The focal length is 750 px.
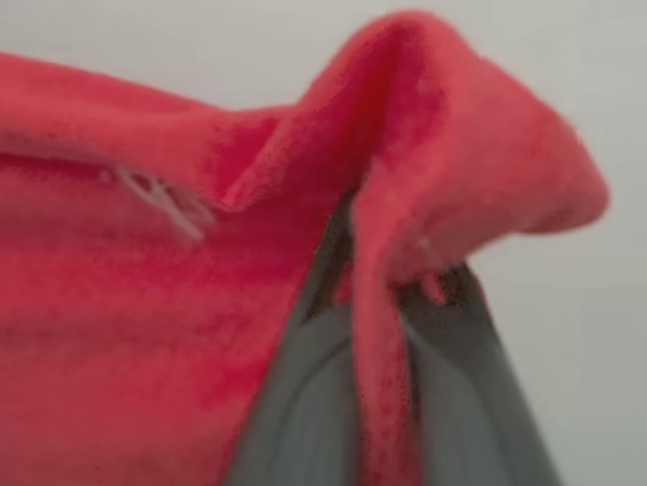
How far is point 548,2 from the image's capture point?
0.346 metres

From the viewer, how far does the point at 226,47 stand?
1.254 feet

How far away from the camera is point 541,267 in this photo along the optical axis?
0.396 metres

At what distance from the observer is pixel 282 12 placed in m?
0.371
